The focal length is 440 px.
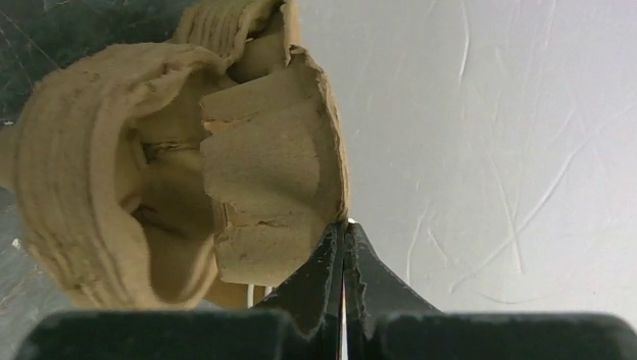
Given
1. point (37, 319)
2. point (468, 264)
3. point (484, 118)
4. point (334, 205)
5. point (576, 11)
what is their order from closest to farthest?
point (334, 205)
point (37, 319)
point (576, 11)
point (484, 118)
point (468, 264)

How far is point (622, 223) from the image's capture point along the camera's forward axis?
0.389 metres

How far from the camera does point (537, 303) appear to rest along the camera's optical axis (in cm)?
44.7

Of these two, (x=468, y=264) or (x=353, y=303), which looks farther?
(x=468, y=264)

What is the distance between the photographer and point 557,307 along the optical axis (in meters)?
0.439

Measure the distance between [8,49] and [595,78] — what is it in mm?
415

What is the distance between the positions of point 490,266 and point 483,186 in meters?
0.091

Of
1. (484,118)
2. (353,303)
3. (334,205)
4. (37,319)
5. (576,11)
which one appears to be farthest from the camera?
(484,118)

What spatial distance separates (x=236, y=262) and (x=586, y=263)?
39.4cm

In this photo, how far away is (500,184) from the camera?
1.406ft

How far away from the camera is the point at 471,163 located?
0.436 metres

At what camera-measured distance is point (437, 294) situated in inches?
19.51

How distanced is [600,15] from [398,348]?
42.2 centimetres

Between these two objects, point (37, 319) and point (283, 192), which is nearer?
point (283, 192)

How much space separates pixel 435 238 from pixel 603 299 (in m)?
0.175

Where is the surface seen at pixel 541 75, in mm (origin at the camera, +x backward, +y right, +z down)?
(-385, 202, -94)

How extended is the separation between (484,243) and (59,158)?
16.03 inches

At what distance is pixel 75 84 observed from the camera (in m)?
0.166

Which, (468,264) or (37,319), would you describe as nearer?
(37,319)

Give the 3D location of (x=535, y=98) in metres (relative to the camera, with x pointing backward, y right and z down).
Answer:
(-0.393, 0.200, -0.075)

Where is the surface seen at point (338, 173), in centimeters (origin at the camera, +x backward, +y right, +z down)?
(-14.7, 0.7, -0.2)

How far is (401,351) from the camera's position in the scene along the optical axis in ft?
0.105

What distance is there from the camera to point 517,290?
0.453 m
